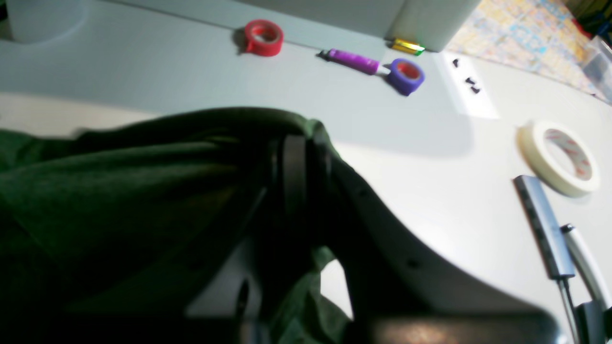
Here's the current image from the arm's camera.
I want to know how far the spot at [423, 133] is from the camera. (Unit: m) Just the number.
0.342
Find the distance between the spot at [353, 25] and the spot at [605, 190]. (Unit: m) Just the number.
0.439
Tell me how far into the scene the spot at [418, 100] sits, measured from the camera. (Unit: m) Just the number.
0.374
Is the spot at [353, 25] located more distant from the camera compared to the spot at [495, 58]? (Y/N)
N
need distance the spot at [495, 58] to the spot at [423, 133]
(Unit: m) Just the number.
0.299
